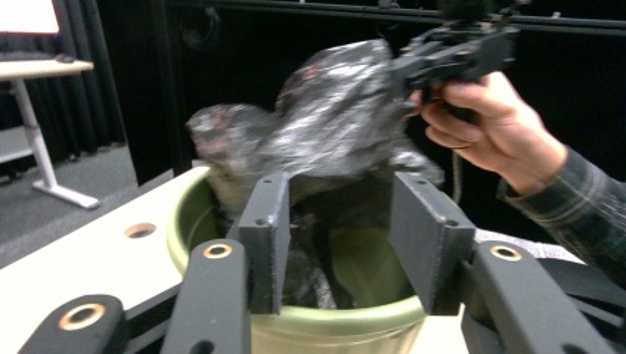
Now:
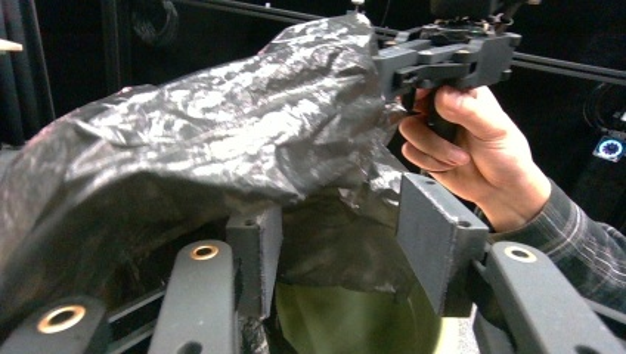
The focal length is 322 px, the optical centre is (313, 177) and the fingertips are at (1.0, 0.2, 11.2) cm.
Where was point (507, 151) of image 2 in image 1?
[516, 125]
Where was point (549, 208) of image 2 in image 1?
[565, 172]
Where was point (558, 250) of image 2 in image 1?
[577, 208]
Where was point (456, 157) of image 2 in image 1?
[473, 134]
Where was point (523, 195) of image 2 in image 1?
[538, 162]
